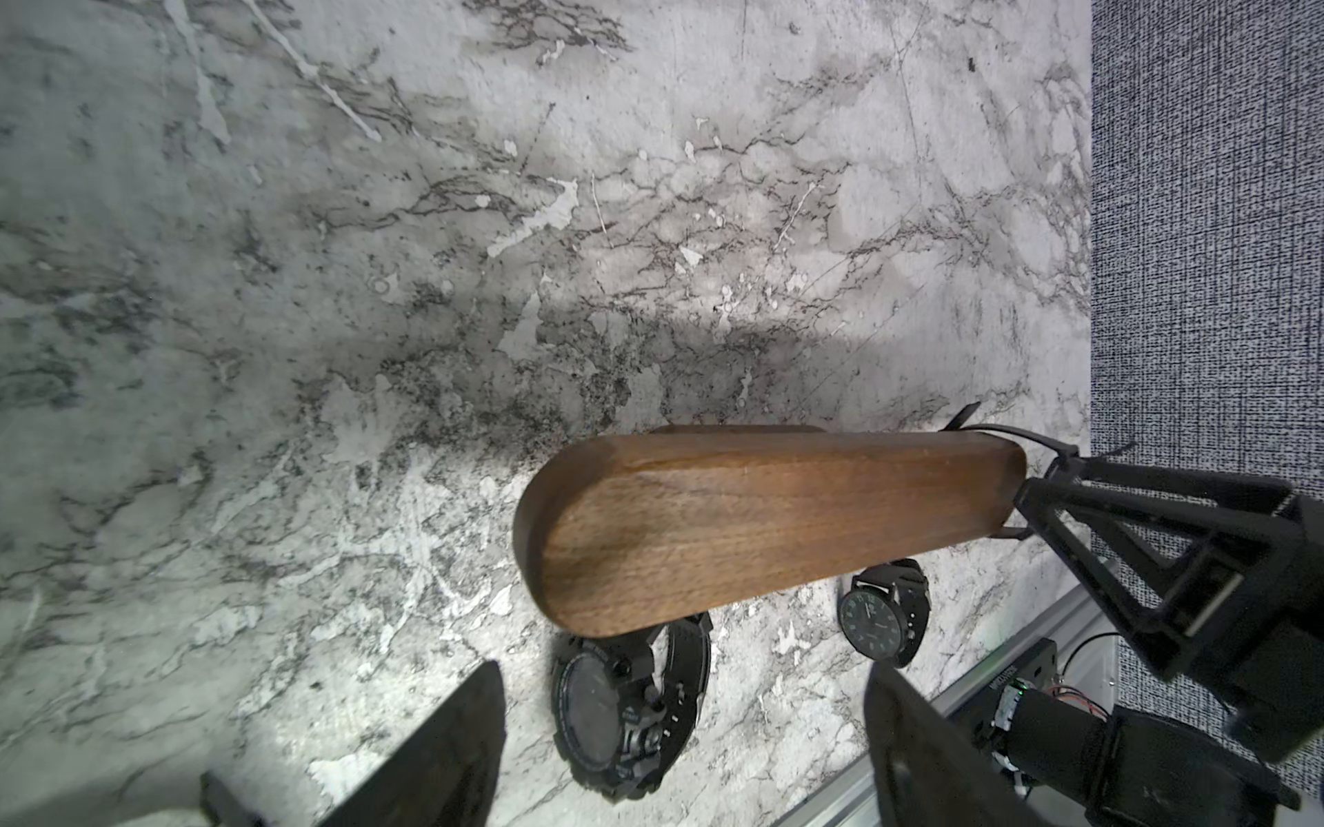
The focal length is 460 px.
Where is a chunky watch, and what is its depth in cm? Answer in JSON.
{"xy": [631, 715], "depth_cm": 15.6}
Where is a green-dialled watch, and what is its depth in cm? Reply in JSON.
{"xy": [885, 620], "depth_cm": 26.6}
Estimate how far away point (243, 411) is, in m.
0.138
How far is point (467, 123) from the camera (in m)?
0.167
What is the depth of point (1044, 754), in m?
0.359
